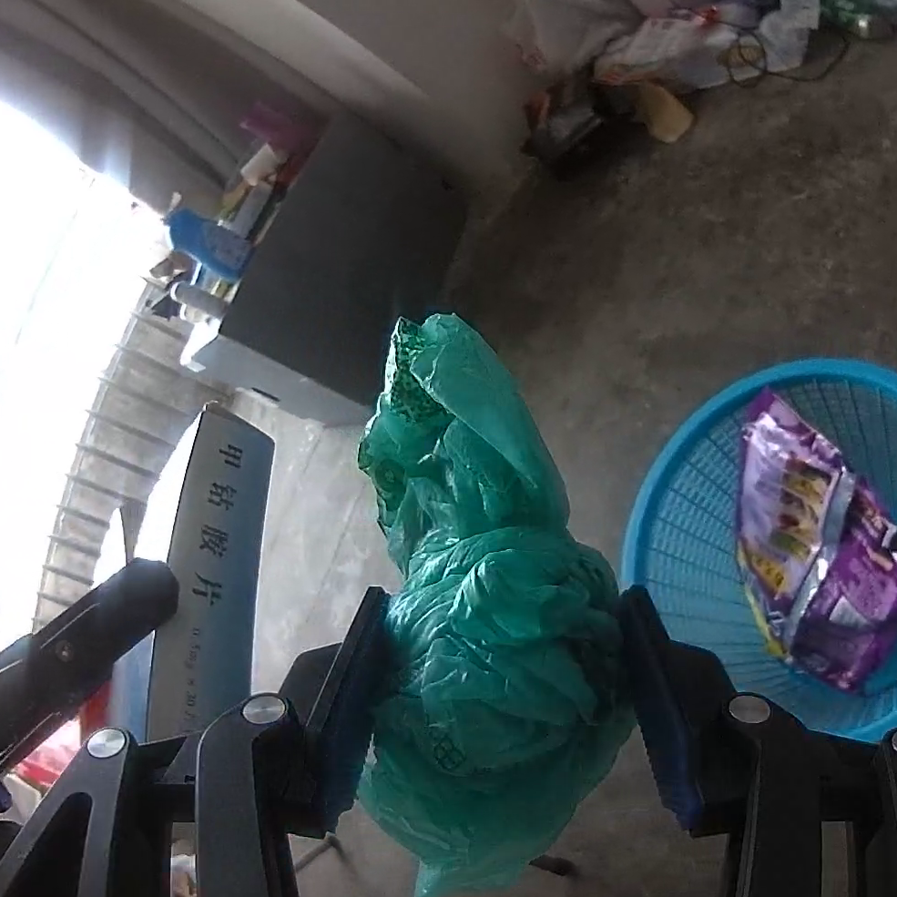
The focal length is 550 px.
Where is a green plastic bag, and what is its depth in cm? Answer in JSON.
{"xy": [504, 719], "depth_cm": 8.9}
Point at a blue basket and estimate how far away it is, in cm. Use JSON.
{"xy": [894, 432], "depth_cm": 31.9}
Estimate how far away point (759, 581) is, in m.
0.352
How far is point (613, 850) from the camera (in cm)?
48.5
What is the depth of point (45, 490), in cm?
167.8
